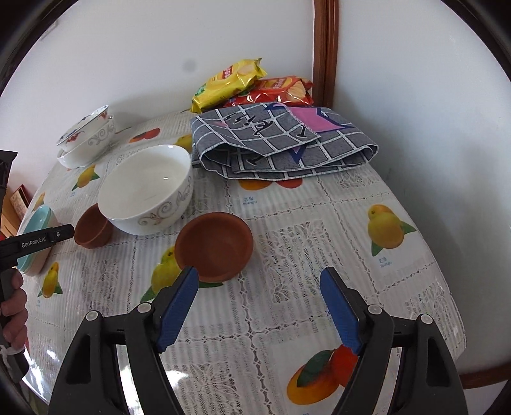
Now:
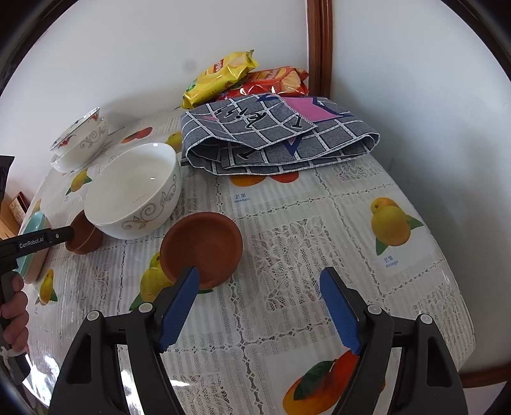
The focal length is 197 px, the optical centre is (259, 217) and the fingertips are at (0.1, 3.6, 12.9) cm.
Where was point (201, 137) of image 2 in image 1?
[214, 142]
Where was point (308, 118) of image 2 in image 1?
[312, 128]
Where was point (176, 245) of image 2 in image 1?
[189, 242]
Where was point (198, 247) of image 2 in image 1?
[210, 244]
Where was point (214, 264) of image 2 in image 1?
[224, 260]
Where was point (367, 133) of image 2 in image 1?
[367, 145]
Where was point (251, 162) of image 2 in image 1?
[259, 168]
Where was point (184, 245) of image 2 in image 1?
[197, 242]
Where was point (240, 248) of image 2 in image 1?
[250, 247]
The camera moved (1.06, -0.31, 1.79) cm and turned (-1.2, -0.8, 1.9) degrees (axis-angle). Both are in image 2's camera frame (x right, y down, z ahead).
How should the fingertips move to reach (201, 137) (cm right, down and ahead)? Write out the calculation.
Match in image 1: (214, 142)
Lens distortion: too large to triangulate
Estimated depth ≈ 18.6 cm
Right of the camera ≈ -6.0 cm
Down from the camera ≈ -8.3 cm
Offset = (right, down, depth) − fingertips = (-6.0, -8.3, 18.6) − (0.1, 3.6, 12.9) = (-6.1, -11.9, 5.7) cm
Between the fingers? no
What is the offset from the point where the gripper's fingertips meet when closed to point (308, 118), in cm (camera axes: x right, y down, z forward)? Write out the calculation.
Match in image 1: (312, 128)
Lens distortion: too large to triangulate
Estimated depth ≈ 25.8 cm
Right of the camera ≈ 7.1 cm
Down from the camera ≈ -14.7 cm
Offset = (right, down, depth) − fingertips = (7.1, -14.7, 25.8) − (0.1, 3.6, 12.9) = (7.0, -18.3, 12.9) cm
Between the fingers? no
